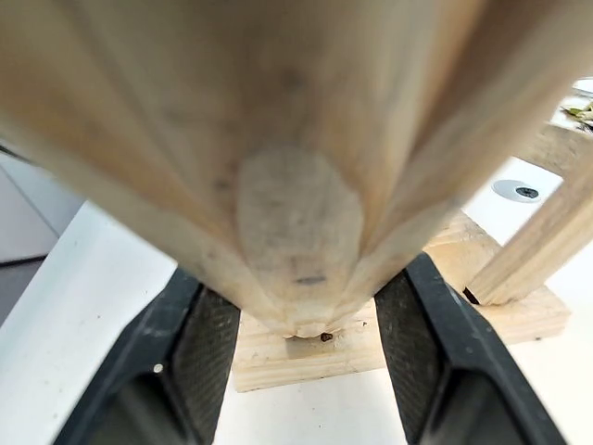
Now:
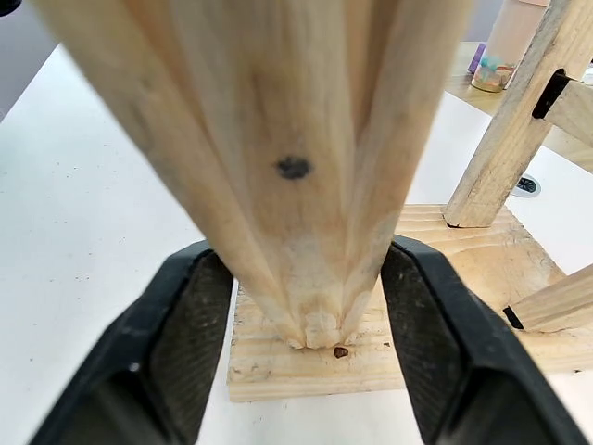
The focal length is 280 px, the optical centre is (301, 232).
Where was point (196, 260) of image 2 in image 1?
on the gripper
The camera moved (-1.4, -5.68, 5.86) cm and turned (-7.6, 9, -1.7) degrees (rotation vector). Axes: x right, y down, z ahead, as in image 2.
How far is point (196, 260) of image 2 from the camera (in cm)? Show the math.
Same point in image 1: it moves with the camera, so can't triangulate
Depth ≈ 6.9 cm
